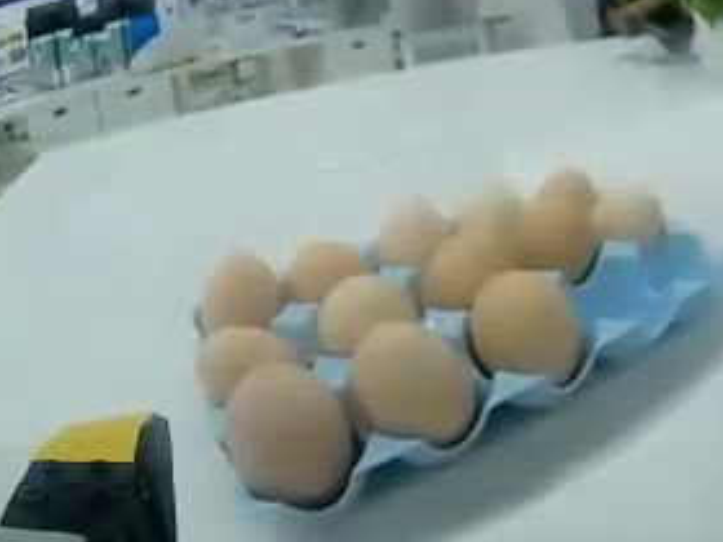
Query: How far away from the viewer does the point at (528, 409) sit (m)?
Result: 0.214 m
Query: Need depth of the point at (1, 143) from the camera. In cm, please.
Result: 269.0 cm
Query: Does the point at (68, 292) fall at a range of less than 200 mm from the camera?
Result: No
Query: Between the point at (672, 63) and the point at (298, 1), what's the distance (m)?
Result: 4.985 m
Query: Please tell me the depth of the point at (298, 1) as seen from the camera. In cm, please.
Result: 508.1 cm
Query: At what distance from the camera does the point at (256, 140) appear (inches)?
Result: 28.7 in
